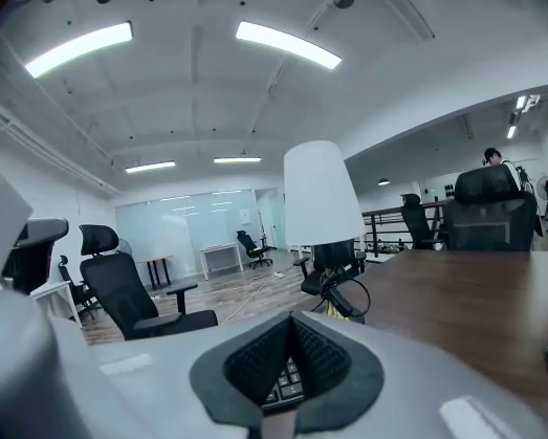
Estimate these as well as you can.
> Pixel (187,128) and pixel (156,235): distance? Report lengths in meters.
3.035
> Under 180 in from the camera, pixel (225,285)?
Yes
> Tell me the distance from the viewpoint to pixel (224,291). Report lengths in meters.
2.765
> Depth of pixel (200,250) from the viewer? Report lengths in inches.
151.9
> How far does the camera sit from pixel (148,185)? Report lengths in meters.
4.179
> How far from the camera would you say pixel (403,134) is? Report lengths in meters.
1.915
